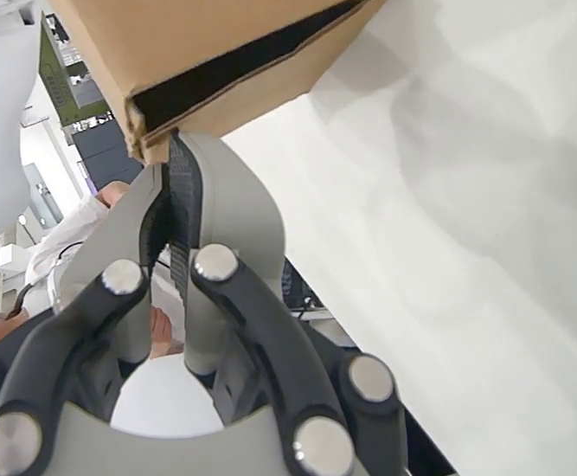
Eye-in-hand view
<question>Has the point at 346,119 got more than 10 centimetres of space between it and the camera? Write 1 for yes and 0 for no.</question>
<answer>1</answer>
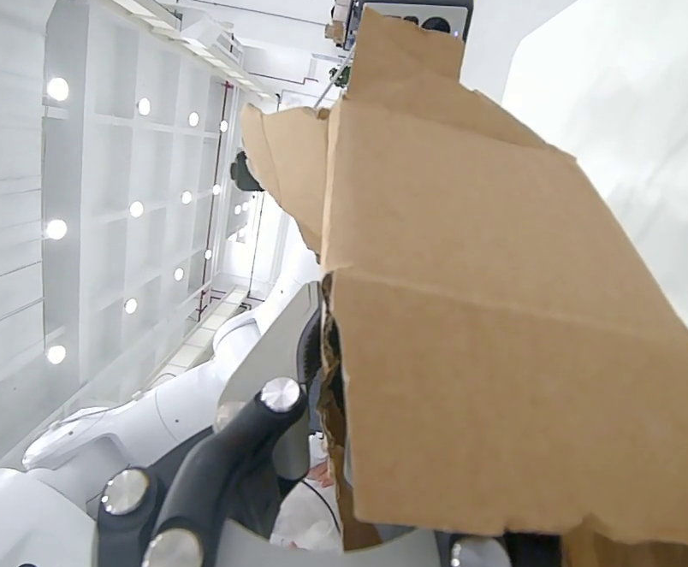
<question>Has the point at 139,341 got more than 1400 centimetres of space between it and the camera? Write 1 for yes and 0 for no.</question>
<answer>0</answer>
